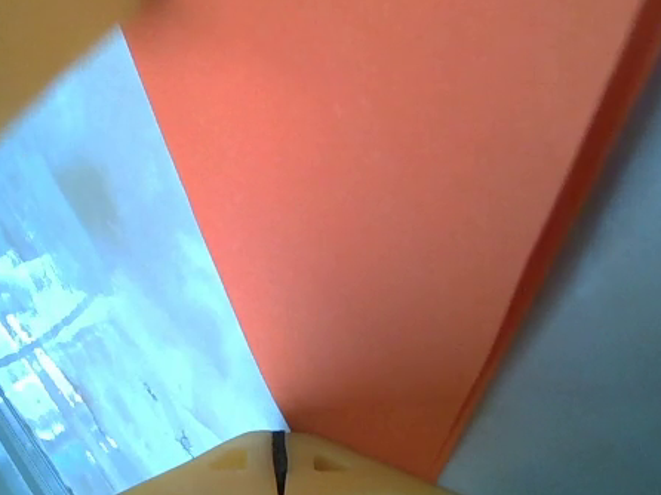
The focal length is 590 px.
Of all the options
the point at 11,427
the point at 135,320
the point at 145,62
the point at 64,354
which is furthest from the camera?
the point at 11,427

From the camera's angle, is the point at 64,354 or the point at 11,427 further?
the point at 11,427

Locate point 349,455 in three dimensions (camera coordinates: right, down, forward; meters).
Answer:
(0.002, 0.029, 0.081)

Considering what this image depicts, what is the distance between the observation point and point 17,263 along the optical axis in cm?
16.9

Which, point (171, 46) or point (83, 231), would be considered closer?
point (171, 46)

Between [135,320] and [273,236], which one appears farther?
[135,320]

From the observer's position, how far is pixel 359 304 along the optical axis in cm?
7.0

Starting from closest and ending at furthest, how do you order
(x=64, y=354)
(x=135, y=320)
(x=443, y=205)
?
(x=443, y=205) < (x=135, y=320) < (x=64, y=354)

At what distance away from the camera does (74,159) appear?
0.113 meters

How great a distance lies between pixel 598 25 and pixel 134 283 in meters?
0.095

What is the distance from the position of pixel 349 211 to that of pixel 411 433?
29 millimetres

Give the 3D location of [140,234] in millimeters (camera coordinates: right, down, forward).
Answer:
(-35, -2, 104)

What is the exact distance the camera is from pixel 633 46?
4.2 centimetres

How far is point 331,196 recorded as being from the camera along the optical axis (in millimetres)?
67

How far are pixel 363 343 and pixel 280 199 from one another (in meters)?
0.021

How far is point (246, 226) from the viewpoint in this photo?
0.262ft

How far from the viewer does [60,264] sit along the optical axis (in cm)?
14.1

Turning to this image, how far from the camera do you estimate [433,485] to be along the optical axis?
0.074m

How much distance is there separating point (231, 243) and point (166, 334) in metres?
0.038

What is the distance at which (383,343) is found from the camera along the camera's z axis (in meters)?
0.070

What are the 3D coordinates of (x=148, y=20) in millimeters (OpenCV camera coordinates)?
(-25, -31, 77)

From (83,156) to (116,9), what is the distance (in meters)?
0.047

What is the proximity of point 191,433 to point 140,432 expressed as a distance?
0.099 feet
